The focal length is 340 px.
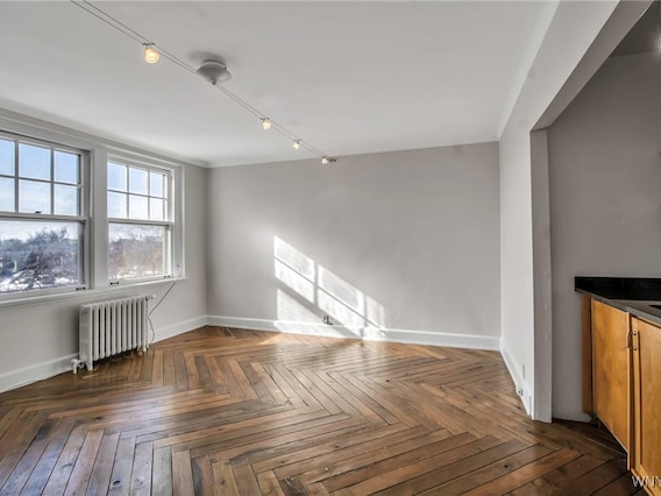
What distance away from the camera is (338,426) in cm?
241

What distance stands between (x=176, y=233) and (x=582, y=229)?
4651mm

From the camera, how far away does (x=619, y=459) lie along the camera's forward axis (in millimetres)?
2013

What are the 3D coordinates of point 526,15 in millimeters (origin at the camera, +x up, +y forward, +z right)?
(1228, 1810, 1036)

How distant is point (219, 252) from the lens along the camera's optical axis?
5270 mm

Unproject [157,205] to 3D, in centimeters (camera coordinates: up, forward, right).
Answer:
(58, 468, -238)

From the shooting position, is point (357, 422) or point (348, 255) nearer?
point (357, 422)

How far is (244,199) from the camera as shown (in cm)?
512

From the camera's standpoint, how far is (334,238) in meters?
4.64

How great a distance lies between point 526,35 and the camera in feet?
6.51

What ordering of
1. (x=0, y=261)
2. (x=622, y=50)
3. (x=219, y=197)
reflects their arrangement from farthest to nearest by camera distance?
(x=219, y=197)
(x=0, y=261)
(x=622, y=50)

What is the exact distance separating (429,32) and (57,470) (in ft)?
10.8

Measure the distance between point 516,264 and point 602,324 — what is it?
0.90 metres

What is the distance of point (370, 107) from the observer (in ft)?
10.0

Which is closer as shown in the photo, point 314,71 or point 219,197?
point 314,71

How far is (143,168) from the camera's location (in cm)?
444

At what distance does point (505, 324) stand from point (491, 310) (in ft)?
0.94

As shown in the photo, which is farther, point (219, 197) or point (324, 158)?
point (219, 197)

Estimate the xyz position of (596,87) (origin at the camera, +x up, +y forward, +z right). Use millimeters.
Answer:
(1119, 2394, 1858)

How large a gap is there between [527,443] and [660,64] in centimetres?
265

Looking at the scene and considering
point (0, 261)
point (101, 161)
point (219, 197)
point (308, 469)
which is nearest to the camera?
point (308, 469)

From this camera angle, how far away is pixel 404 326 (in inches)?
171

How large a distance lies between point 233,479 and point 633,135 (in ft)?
10.9
